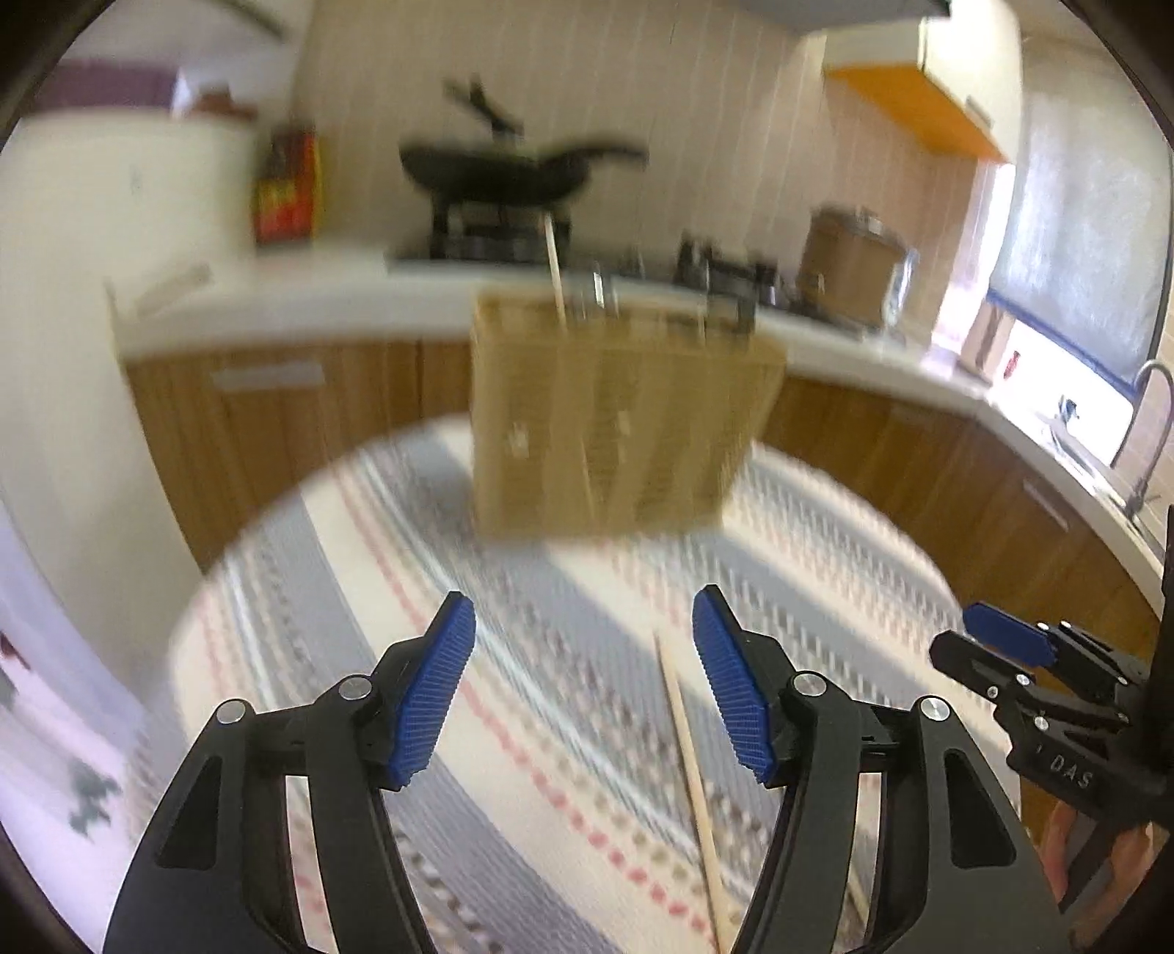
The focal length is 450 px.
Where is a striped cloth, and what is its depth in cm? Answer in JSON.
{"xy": [544, 833], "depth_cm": 15.3}
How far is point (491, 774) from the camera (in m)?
0.171
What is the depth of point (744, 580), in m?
0.291
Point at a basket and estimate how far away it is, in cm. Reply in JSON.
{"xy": [625, 422], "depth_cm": 24.5}
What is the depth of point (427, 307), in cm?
38.7
